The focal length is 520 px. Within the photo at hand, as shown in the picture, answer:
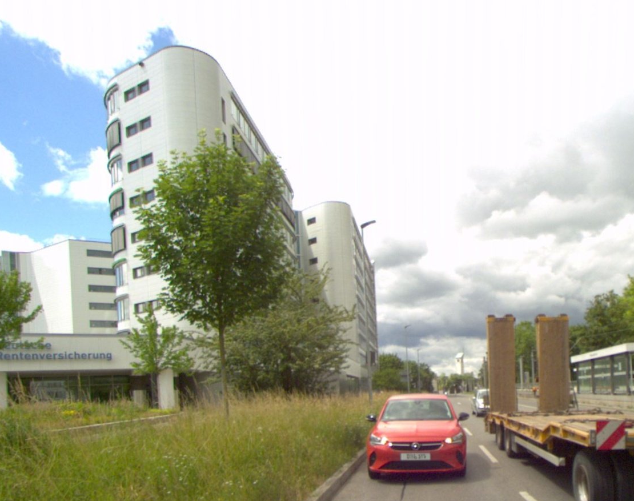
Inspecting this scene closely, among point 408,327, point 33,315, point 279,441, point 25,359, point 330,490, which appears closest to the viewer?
point 330,490

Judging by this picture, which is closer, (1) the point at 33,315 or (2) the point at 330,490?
(2) the point at 330,490

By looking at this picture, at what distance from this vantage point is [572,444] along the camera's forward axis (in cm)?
496

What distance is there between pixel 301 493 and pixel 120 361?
35358 millimetres

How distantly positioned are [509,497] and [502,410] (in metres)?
6.77

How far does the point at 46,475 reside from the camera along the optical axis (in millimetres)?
6411

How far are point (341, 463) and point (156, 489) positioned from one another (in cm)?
421

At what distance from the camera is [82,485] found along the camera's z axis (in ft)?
19.0

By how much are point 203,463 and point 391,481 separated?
124 inches

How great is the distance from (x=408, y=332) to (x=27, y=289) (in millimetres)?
41344

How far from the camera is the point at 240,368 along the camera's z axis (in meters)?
19.7

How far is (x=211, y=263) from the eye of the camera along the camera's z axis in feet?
37.1

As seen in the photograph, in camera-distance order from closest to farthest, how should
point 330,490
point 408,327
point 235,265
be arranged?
point 330,490, point 235,265, point 408,327

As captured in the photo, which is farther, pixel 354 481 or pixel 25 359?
pixel 25 359

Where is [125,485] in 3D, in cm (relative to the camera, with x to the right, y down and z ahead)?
(-221, 272, 618)

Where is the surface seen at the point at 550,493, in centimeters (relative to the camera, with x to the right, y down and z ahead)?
(348, 356, 677)

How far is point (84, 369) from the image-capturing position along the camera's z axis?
38.7 meters

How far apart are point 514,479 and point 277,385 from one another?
48.7ft

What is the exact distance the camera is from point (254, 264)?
12.1 metres

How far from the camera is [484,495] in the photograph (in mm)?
7045

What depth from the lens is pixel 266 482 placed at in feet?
21.6

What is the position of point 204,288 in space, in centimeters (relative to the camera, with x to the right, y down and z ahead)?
(-215, 83, 1139)

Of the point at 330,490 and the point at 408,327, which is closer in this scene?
the point at 330,490
